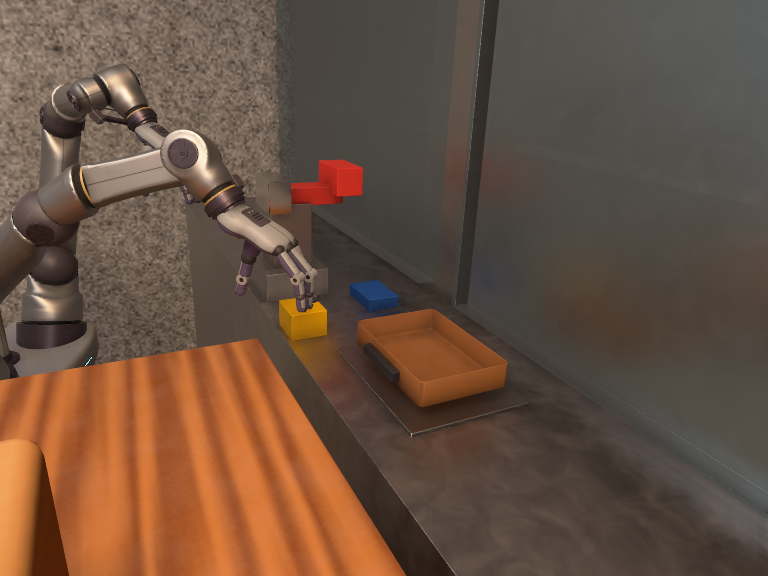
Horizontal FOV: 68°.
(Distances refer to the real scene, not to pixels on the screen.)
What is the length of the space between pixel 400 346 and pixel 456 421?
0.239m

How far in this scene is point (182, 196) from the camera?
2.394m

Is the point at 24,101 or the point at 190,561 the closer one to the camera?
the point at 190,561

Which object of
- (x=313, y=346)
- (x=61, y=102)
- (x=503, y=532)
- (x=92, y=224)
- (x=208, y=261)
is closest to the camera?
(x=503, y=532)

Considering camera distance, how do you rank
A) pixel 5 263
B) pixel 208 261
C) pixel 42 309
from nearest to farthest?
1. pixel 5 263
2. pixel 42 309
3. pixel 208 261

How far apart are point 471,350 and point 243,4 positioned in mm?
1842

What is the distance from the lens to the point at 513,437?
3.022 ft

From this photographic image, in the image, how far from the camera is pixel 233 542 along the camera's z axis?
1.866 ft

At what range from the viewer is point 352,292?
1.448m

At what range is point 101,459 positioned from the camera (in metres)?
0.677

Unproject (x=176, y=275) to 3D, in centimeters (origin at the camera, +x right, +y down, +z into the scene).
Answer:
(-91.0, -5.5, 249.6)

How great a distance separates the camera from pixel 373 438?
35.53 inches

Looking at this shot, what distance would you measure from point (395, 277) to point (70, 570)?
115.7 centimetres

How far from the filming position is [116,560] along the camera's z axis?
1.780 ft

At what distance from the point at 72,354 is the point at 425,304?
0.873 m

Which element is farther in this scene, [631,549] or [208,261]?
[208,261]

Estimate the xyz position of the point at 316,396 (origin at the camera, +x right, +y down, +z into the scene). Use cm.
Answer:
(-12.6, 20.3, 106.3)

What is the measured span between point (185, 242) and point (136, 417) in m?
1.824

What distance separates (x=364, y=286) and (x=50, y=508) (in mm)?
1100

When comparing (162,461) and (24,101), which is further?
(24,101)

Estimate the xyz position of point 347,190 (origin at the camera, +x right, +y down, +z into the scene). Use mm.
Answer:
(-91, -243, 1416)

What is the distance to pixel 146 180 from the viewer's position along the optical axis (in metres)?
0.913

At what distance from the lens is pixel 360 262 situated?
1.710 m
